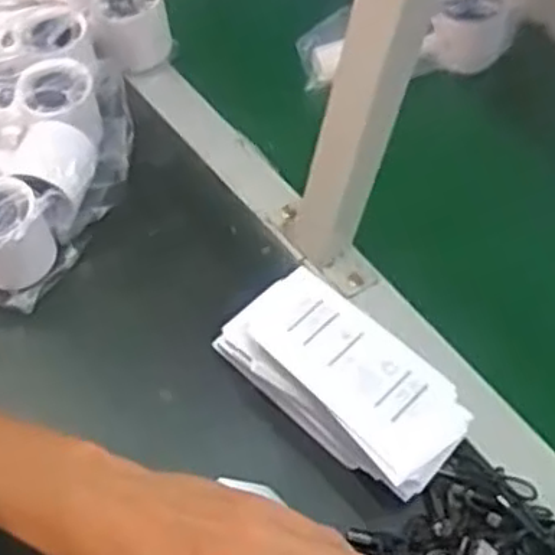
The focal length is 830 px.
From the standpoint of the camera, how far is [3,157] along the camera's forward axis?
1.927 feet

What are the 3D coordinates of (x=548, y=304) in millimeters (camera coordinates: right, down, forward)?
(230, 25, 749)

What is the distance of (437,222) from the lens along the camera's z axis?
0.744m

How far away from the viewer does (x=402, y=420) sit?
481 millimetres

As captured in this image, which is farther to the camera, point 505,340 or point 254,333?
point 505,340

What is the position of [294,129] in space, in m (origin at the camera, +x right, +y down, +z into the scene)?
(0.013, -0.124, 0.711)

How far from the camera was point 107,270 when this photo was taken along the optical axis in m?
0.602

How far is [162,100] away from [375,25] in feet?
0.871

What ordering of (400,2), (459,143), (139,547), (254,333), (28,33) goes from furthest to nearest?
(459,143) > (28,33) > (254,333) > (400,2) > (139,547)

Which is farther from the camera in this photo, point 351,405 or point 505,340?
point 505,340

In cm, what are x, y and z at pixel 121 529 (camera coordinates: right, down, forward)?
(-6.5, 10.5, 33.8)

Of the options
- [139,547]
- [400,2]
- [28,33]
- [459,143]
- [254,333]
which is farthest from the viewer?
[459,143]

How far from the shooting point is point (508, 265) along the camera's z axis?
0.749m

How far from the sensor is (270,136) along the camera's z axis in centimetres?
71.3

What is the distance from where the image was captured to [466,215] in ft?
2.442

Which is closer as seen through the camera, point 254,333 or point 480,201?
point 254,333

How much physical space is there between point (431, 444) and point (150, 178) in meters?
0.304

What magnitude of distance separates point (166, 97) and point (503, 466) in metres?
0.388

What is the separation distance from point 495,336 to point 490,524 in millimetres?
284

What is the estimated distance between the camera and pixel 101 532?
338mm

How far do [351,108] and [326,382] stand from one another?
0.543ft

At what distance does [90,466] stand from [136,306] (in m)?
0.235

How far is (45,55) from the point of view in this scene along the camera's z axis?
619 millimetres
